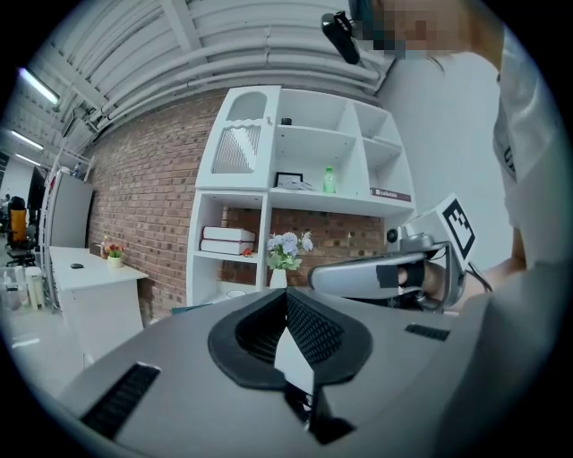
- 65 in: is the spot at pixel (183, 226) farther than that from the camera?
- no
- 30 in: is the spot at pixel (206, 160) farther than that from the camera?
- no
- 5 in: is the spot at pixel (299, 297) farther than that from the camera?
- no
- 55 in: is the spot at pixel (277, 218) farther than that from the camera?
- no
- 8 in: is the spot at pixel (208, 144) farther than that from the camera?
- yes
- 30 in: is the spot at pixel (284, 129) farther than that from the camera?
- no
